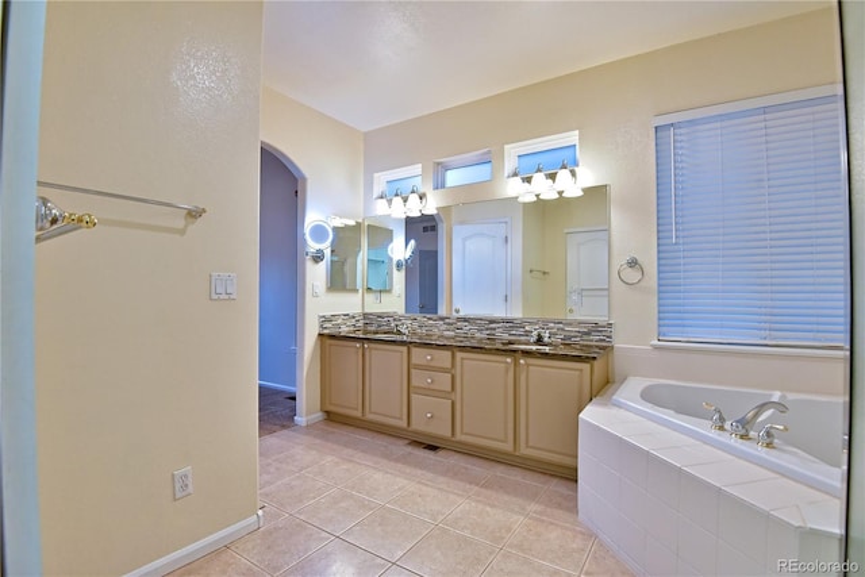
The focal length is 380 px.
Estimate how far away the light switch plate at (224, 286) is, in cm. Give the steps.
Endpoints: (223, 272), (223, 299)
Actual span ~ 12.4 cm
Span in the image = 299 - 272 = 27 px
Depth = focal length * actual span / span in the image = 380 * 12.4 / 27 = 174.5 cm
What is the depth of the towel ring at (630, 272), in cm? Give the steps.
Endpoints: (630, 256), (630, 286)
Actual span ~ 20.4 cm
Span in the image = 286 - 256 = 30 px
Depth = focal length * actual span / span in the image = 380 * 20.4 / 30 = 258.4 cm
